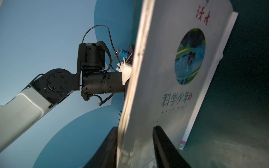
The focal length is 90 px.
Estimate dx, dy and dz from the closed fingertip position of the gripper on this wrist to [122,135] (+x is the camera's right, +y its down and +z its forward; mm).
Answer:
(-10, -8, -17)

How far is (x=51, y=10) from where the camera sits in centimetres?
41.2

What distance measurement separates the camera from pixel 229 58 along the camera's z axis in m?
0.151

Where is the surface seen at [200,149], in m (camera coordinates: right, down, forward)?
(0.125, 0.122, 0.177)

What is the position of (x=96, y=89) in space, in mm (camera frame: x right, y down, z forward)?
(-97, 21, 242)

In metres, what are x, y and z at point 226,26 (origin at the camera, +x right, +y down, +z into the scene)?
(0.152, -0.083, 0.154)

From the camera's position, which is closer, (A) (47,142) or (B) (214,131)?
(B) (214,131)

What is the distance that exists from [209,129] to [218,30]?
155 millimetres

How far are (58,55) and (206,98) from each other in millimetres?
581

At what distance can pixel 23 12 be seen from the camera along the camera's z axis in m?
0.385

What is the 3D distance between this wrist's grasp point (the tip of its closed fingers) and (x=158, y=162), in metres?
0.034

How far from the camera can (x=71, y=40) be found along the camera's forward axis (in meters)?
0.457

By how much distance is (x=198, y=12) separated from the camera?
0.094 metres

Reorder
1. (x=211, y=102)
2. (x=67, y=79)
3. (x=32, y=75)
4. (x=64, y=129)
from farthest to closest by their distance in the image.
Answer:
(x=64, y=129), (x=32, y=75), (x=67, y=79), (x=211, y=102)

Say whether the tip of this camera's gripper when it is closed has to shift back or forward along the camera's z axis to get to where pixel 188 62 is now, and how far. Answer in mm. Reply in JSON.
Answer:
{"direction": "forward", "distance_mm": 23}

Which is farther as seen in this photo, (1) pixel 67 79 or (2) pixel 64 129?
(2) pixel 64 129

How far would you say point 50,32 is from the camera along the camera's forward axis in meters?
0.423

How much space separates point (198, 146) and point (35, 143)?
0.662m

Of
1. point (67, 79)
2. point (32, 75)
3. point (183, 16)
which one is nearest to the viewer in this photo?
point (183, 16)

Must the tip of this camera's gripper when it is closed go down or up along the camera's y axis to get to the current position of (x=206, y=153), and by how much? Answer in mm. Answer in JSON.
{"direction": "down", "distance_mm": 72}

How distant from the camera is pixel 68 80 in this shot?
219 mm

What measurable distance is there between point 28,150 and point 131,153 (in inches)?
25.23

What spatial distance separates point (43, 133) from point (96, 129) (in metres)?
0.234

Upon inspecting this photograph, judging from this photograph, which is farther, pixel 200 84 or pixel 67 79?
pixel 67 79

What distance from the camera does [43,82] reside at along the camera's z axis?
20.3cm

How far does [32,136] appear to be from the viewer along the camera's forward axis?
43.5cm

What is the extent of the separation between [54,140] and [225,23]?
2.377ft
